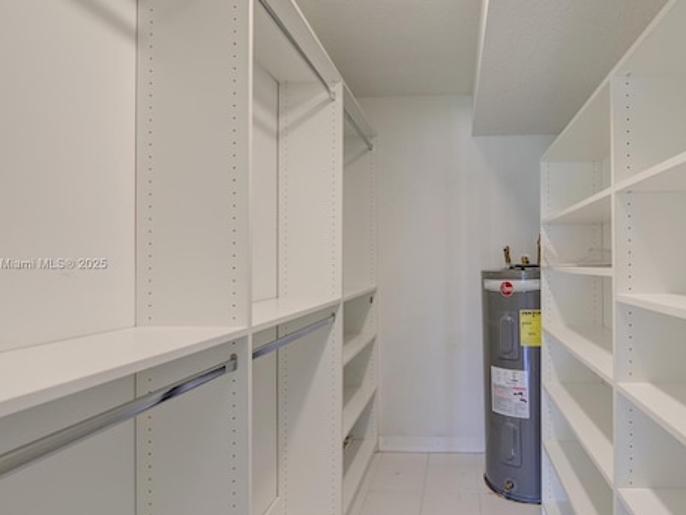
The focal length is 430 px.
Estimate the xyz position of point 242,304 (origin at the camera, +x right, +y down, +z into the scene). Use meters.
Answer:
(-0.25, 0.12, 1.13)

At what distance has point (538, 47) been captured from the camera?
5.48 feet

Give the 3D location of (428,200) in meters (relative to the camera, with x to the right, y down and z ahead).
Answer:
(0.59, -0.38, 2.88)

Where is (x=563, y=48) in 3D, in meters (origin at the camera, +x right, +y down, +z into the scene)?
(0.90, -0.85, 1.68)

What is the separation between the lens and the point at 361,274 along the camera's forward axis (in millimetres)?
2930

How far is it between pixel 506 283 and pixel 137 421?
1.79m

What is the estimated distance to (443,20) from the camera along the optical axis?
6.58 ft

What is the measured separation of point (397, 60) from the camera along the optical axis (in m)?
2.44

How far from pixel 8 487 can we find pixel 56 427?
12cm

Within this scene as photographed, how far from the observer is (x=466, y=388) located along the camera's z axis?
2804 millimetres

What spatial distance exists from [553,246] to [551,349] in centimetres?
53

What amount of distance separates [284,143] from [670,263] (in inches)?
64.8

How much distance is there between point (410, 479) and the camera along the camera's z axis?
2.48 m

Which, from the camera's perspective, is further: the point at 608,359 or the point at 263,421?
the point at 263,421

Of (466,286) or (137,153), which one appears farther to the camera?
(466,286)

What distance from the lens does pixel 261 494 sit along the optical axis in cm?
187

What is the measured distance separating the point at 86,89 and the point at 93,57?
3.3 inches

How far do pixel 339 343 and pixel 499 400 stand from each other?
973mm

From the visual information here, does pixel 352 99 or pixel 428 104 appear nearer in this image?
pixel 352 99

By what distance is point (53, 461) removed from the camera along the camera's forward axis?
97 centimetres

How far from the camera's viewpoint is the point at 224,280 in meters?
1.14

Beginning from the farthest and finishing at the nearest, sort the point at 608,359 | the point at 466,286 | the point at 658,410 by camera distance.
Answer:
the point at 466,286 > the point at 608,359 > the point at 658,410

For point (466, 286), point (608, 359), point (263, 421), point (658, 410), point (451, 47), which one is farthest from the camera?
point (466, 286)
